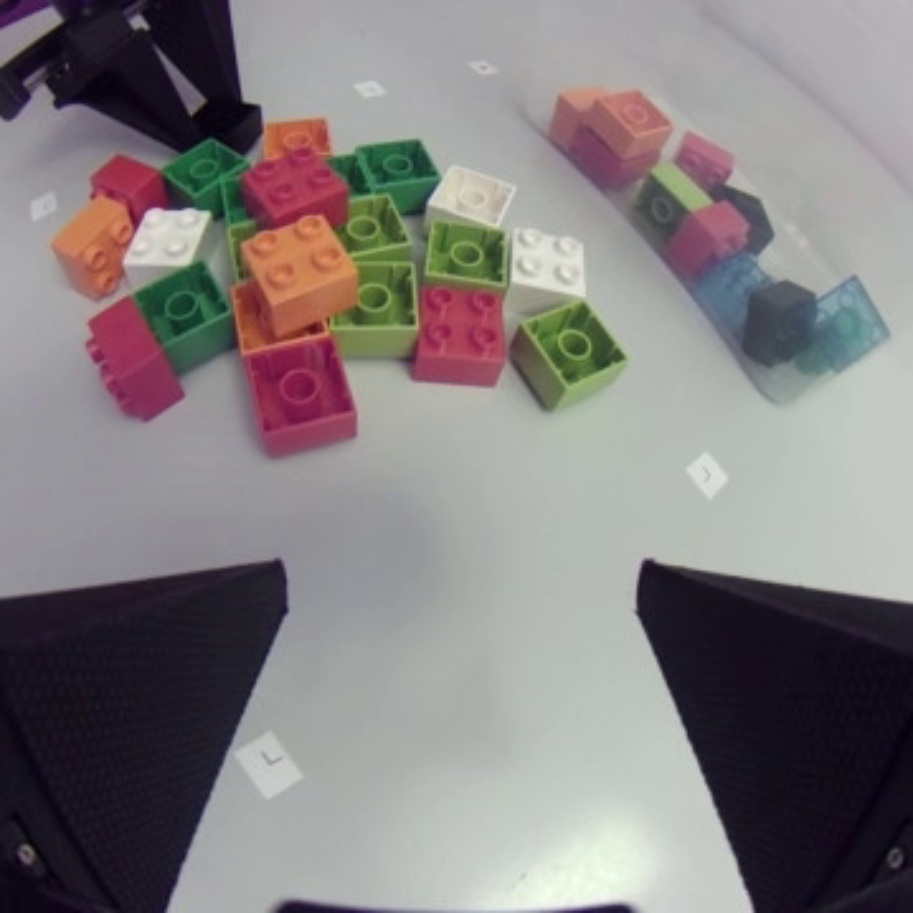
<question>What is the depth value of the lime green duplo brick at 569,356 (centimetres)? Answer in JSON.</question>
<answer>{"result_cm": 20.8}</answer>
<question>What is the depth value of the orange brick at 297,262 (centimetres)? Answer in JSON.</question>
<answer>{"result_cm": 17.8}</answer>
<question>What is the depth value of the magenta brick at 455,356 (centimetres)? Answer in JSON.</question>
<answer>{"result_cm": 20.2}</answer>
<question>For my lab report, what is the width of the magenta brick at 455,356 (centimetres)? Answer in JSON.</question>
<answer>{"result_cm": 3.0}</answer>
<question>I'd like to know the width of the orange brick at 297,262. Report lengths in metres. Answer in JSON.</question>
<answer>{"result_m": 0.029}</answer>
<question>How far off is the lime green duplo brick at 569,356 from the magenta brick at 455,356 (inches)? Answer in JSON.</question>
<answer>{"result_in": 1.6}</answer>
